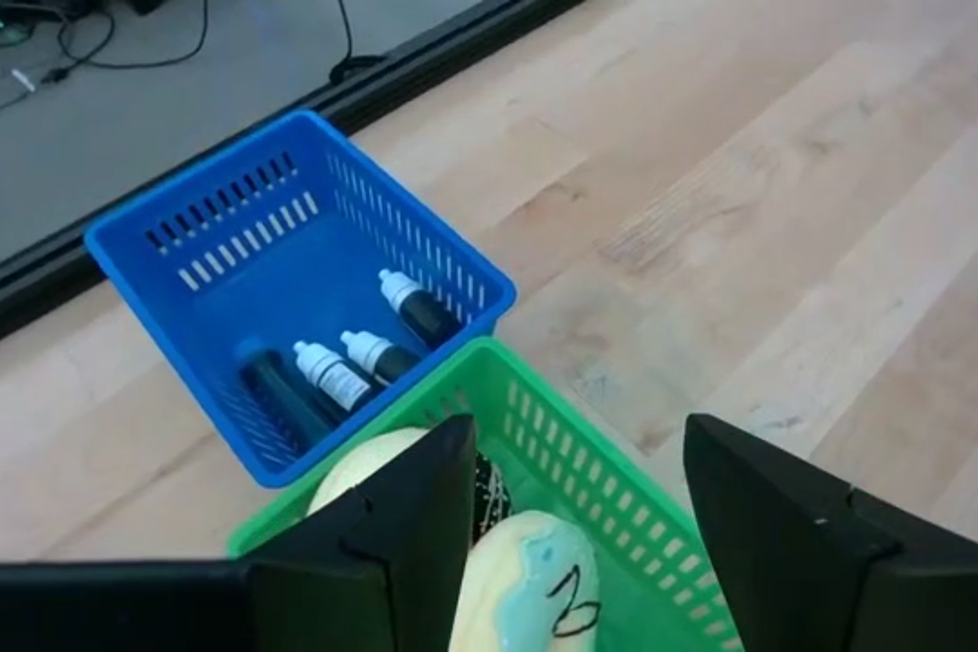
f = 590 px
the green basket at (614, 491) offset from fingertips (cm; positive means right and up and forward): 2.0, -6.4, 7.3
